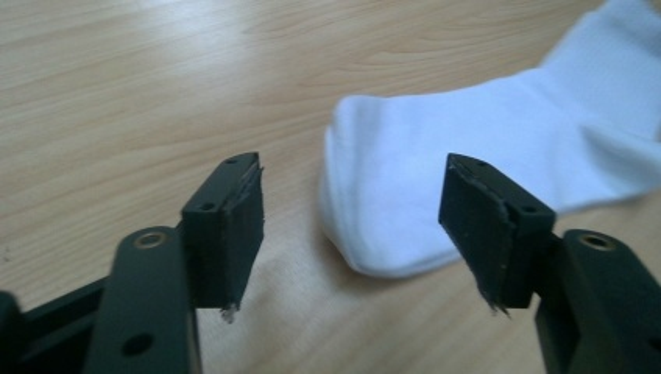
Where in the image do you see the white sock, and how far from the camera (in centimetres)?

(409, 170), 16.3 centimetres

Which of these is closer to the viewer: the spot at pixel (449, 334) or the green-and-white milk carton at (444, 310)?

no green-and-white milk carton in this image

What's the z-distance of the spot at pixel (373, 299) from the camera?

13.8 centimetres

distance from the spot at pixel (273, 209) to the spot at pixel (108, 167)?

7.9 centimetres

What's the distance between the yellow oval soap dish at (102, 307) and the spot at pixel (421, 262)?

not in this picture

